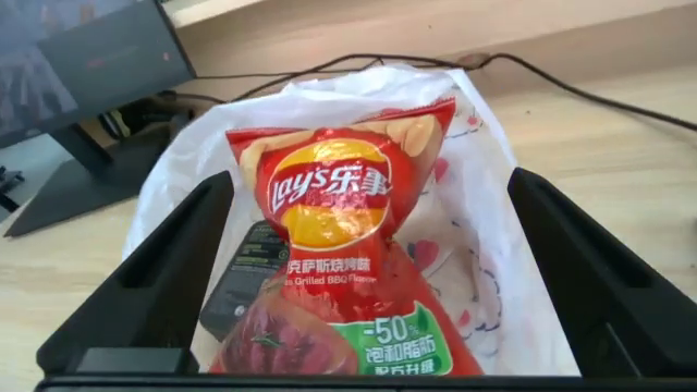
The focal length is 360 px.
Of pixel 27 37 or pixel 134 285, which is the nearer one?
pixel 134 285

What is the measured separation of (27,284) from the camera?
0.42 meters

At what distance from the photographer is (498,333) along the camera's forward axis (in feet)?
0.66

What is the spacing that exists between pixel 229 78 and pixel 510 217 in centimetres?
49.4

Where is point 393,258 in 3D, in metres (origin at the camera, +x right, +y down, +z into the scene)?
(0.022, 0.031, 0.176)

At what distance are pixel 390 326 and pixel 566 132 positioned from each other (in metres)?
0.27

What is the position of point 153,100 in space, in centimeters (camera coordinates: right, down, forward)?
(-34.0, -16.6, 62.6)

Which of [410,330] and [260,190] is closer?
[410,330]

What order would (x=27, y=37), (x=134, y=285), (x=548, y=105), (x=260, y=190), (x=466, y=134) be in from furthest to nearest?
1. (x=27, y=37)
2. (x=548, y=105)
3. (x=466, y=134)
4. (x=260, y=190)
5. (x=134, y=285)

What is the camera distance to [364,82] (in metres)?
0.31

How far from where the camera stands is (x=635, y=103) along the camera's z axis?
1.051ft

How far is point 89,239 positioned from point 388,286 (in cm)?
44.7

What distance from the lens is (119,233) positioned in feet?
1.44

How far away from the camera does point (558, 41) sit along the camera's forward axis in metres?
0.43

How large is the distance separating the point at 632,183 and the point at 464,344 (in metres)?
0.19

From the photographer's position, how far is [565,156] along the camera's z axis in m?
0.30

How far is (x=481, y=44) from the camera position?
0.47m

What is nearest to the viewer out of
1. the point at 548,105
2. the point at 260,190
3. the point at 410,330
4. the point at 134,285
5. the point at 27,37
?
the point at 134,285

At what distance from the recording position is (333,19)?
48.0 centimetres

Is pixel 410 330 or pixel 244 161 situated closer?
pixel 410 330

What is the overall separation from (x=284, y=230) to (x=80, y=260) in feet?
1.26

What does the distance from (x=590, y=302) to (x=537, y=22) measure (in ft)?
1.54

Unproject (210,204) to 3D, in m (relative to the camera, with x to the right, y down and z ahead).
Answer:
(-0.040, 0.002, 0.106)
